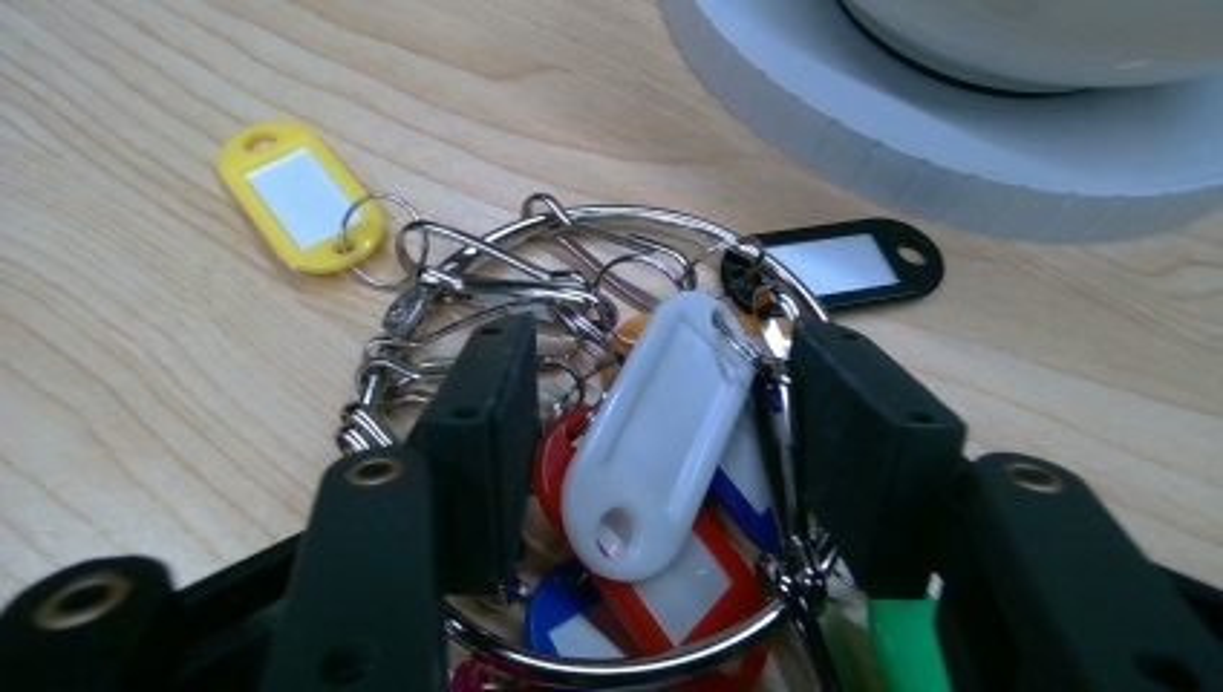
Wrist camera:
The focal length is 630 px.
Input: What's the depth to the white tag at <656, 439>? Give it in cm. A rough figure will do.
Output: 9 cm
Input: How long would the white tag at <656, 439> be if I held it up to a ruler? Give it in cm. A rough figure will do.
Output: 4 cm
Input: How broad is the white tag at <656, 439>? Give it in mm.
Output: 19 mm
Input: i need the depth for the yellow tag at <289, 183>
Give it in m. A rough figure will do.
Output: 0.13 m
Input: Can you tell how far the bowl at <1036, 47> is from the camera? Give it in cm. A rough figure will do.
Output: 11 cm
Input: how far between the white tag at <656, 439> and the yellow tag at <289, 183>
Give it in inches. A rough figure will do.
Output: 4 in
